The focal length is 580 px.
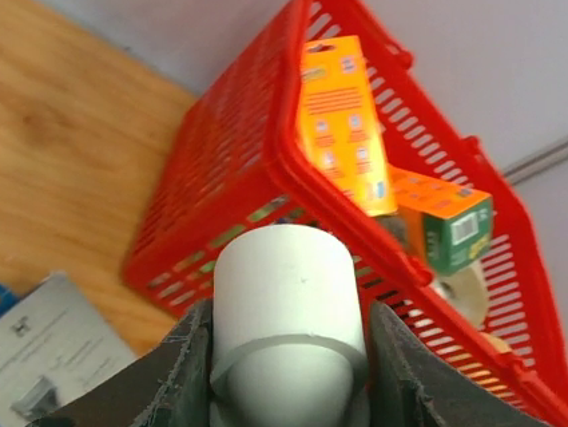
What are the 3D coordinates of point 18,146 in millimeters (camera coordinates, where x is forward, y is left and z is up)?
(504, 228, 57)

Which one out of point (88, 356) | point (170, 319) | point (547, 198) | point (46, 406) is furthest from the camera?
point (547, 198)

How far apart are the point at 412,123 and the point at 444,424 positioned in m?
0.634

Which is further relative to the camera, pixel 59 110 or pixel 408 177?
pixel 408 177

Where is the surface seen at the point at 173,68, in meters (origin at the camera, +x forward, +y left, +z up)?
(0.719, 0.135, 0.175)

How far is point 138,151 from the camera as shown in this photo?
615 millimetres

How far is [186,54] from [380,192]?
34.4 cm

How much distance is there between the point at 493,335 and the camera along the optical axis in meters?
0.671

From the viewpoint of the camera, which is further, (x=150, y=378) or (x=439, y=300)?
(x=439, y=300)

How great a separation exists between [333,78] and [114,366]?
0.982 feet

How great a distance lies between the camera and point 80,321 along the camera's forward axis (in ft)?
1.419

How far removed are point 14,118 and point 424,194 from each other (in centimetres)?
38.9

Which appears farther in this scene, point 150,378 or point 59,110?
point 59,110

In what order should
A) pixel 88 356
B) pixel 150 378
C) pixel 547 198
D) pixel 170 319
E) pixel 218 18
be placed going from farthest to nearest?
1. pixel 547 198
2. pixel 218 18
3. pixel 170 319
4. pixel 88 356
5. pixel 150 378

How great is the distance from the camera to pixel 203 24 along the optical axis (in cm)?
69.3

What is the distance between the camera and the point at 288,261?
4.93 inches

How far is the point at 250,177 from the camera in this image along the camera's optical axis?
39.0 cm

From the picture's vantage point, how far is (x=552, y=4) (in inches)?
28.54

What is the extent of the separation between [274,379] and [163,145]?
1.847ft

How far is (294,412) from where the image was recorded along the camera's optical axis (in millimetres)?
114

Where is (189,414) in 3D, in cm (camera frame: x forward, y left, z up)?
(9.2, 1.5, -3.2)

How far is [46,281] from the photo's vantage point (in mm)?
425

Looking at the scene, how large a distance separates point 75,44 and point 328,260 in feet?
1.873
